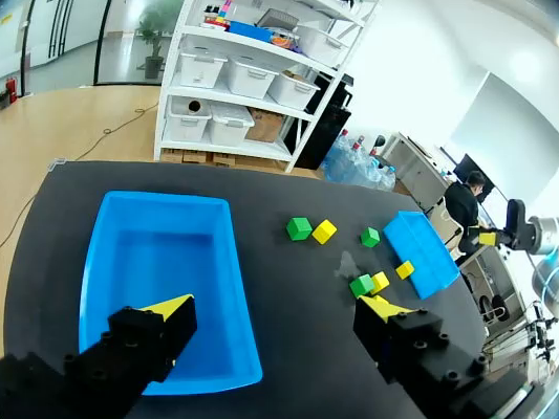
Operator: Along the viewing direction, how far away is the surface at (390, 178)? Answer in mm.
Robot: Roughly 1823 mm.
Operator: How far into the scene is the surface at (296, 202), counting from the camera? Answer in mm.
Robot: Roughly 474 mm from the viewpoint.
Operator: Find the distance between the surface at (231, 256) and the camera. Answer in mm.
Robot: It's roughly 241 mm from the lens.
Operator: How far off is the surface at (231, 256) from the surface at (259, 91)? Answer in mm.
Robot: Approximately 1368 mm.
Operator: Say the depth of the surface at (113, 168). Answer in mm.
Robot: Looks like 328 mm.
